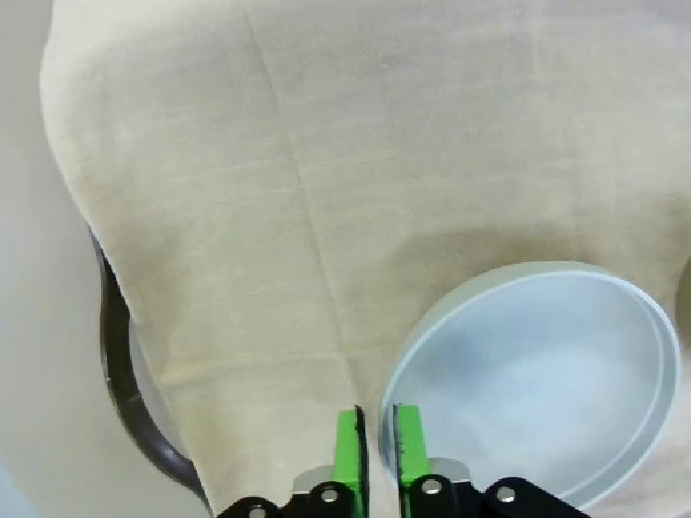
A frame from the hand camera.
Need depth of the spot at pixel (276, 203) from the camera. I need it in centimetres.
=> I'd estimate 17.0 centimetres.
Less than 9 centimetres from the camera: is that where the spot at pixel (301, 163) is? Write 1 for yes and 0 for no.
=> 0
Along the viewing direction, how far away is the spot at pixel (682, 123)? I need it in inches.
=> I'd estimate 6.2 inches.
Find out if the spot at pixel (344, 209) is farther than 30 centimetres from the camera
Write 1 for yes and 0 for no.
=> 0
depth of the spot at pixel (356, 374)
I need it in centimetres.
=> 18.9 centimetres, roughly.
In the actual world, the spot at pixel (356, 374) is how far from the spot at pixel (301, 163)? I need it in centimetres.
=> Best guess: 8.5 centimetres.
